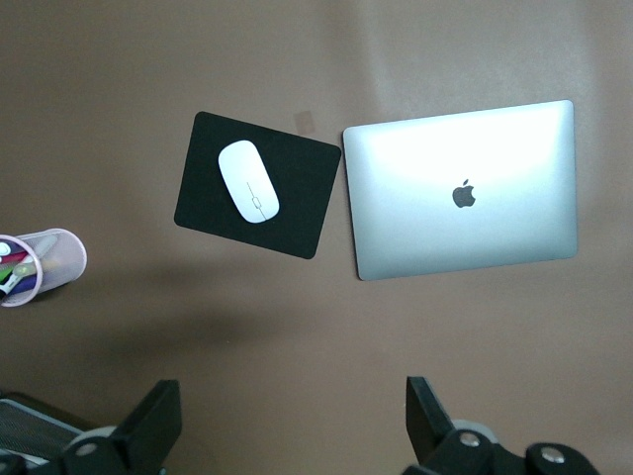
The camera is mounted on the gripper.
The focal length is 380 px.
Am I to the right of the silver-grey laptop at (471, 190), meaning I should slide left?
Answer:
no
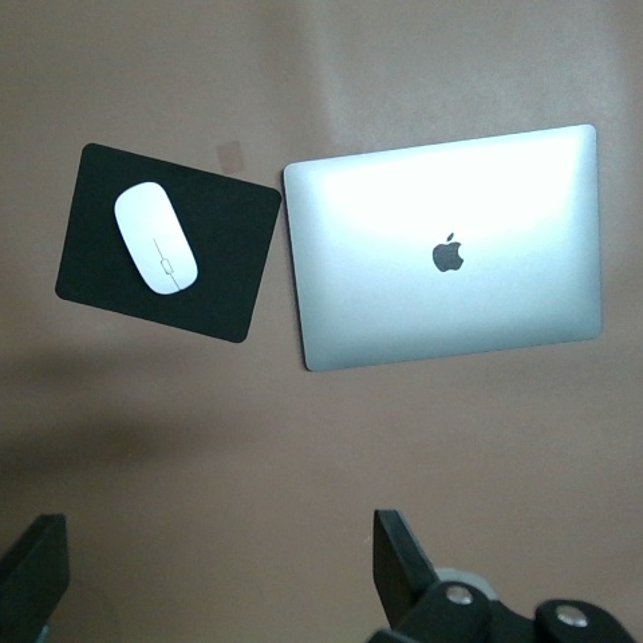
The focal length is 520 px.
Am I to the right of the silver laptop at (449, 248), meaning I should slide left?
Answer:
no
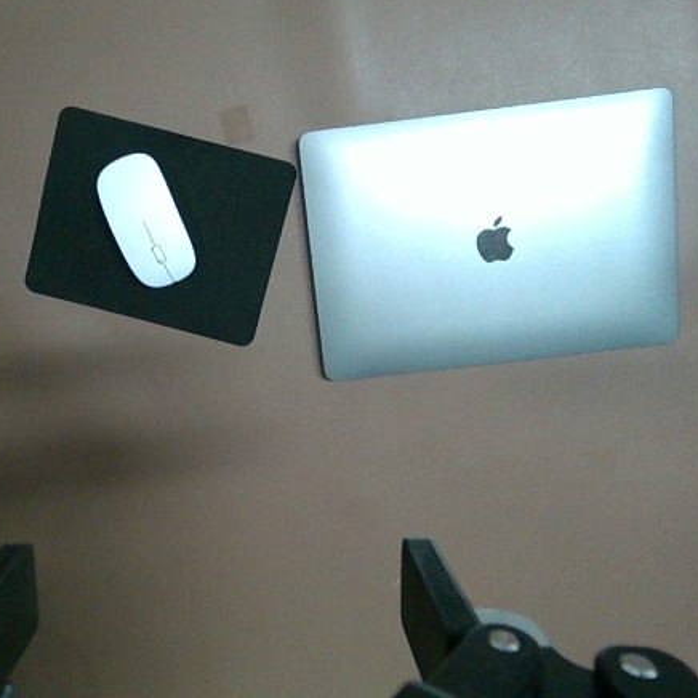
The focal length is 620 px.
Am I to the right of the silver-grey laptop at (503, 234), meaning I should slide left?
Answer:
no
